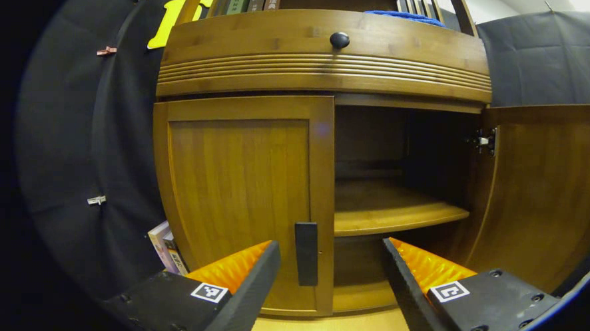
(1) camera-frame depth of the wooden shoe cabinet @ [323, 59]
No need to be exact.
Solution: Roughly 26 cm.
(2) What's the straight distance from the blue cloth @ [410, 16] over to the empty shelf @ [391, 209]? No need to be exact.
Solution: Roughly 47 cm.
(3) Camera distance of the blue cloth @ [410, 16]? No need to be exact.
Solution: Roughly 29 cm.
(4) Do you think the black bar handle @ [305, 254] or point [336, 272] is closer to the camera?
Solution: The black bar handle @ [305, 254].
